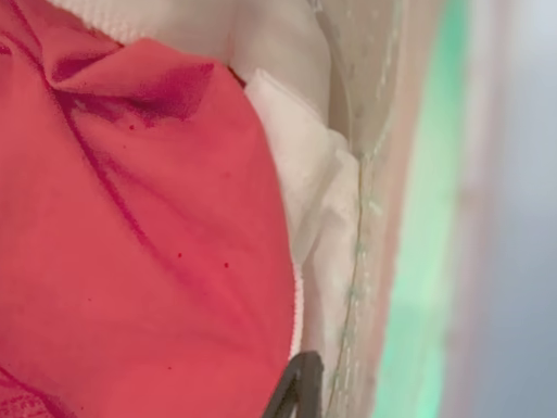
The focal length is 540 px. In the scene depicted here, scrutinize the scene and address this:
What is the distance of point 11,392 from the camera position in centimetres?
13.5

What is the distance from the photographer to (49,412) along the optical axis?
0.14m

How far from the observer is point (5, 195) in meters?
0.14

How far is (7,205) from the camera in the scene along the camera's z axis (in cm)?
14.1

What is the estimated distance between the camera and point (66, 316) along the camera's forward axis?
0.463ft

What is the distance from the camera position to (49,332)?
0.14 meters

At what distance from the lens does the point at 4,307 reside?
0.465ft
